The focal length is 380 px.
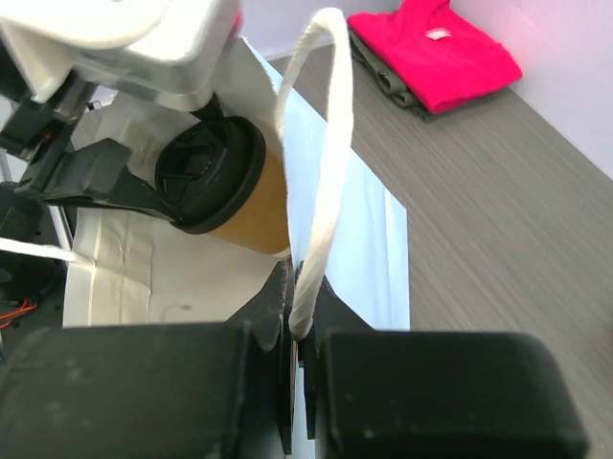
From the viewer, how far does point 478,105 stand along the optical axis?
0.633m

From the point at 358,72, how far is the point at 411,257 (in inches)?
13.82

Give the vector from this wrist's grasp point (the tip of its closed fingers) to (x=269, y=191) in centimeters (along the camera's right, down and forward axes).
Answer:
(-2.3, -4.3, 10.6)

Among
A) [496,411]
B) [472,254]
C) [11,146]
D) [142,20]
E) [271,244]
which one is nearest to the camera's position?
[496,411]

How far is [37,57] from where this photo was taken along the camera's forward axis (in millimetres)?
103

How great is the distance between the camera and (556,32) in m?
0.569

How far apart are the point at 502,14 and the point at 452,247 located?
435 millimetres

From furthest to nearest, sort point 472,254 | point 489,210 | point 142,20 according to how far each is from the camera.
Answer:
point 489,210 > point 472,254 > point 142,20

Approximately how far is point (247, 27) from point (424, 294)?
0.498 meters

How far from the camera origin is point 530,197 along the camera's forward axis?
1.785ft

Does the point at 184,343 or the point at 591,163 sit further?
the point at 591,163

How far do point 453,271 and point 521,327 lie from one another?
0.100 metres

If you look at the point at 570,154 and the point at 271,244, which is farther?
the point at 570,154

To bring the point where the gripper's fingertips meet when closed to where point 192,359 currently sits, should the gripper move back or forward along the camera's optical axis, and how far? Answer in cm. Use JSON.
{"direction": "back", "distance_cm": 11.4}

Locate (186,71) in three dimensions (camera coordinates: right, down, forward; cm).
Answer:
(-3.2, -4.1, 9.7)

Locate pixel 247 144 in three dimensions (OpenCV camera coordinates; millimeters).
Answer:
(-39, -55, 245)

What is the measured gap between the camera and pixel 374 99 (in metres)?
0.611

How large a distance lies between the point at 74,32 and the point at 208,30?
3.2 cm

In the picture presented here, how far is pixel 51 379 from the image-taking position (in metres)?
0.032

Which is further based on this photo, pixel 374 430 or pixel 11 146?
pixel 11 146

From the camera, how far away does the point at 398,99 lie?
1.967 ft

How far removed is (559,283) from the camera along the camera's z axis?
478 millimetres

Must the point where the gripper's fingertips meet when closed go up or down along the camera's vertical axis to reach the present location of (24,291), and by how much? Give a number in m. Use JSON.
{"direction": "down", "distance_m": 0.045}

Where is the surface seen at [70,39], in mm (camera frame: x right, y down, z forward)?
(-56, -45, 88)

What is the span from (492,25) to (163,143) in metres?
0.644

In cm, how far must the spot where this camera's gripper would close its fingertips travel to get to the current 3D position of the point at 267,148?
13.4

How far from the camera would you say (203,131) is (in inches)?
9.97
